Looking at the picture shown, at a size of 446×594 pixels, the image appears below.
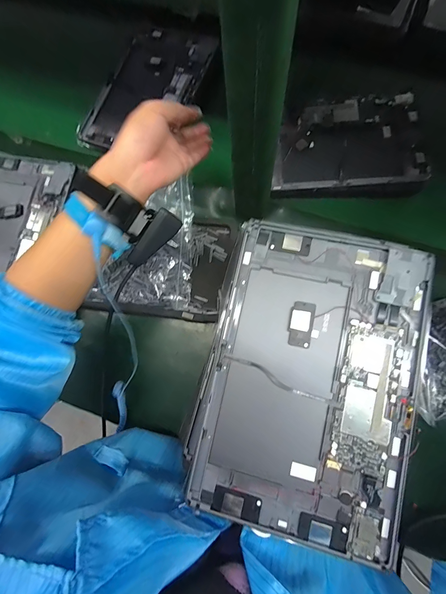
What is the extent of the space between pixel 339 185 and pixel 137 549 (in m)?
0.46

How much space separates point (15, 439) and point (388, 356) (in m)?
0.30

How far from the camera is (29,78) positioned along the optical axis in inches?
23.43

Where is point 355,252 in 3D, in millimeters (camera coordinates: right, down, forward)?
(121, -41, 254)

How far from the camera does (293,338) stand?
24.8cm

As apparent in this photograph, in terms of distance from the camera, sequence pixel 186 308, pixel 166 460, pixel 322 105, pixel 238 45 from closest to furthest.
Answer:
pixel 238 45, pixel 166 460, pixel 186 308, pixel 322 105

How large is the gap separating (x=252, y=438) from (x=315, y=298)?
135 millimetres

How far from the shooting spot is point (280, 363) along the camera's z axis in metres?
0.25

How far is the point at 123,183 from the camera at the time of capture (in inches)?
10.41

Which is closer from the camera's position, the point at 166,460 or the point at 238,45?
the point at 238,45

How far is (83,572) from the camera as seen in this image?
5.66 inches

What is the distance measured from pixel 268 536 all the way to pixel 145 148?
0.36m

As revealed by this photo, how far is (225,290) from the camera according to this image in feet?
0.85

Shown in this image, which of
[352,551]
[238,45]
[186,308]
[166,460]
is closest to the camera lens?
[238,45]

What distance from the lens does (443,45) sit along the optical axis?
44.5cm

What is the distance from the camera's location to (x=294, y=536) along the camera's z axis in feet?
0.74

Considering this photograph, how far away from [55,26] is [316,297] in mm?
769

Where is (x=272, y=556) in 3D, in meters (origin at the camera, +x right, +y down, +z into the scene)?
(0.038, 0.202, 0.216)

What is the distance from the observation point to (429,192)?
409mm

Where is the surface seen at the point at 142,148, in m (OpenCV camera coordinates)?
(-0.077, -0.142, 0.266)

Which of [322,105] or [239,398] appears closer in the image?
[239,398]

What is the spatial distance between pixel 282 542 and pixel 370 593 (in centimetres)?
8.0
